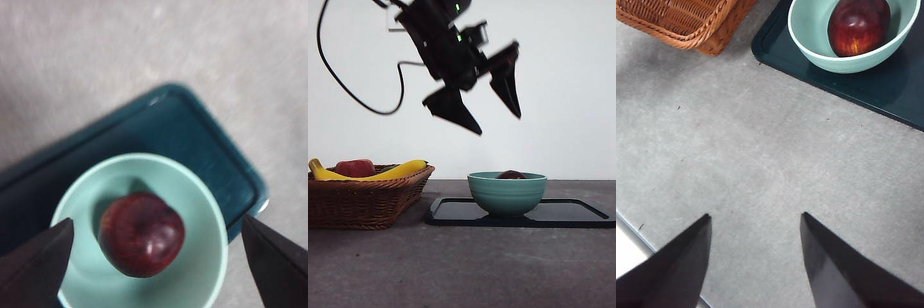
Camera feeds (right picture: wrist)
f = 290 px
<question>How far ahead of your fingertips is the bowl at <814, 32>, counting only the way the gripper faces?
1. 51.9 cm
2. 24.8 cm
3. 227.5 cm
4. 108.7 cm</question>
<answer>2</answer>
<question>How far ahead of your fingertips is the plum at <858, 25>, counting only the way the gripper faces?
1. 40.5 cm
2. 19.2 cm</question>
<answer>2</answer>
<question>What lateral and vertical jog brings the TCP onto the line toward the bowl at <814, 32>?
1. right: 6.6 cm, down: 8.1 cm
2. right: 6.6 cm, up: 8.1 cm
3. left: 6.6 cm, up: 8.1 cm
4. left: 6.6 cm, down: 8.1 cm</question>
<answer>2</answer>
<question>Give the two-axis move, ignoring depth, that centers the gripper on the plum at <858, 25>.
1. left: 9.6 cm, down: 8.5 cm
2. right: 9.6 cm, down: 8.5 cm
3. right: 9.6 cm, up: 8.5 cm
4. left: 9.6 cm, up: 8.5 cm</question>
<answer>3</answer>
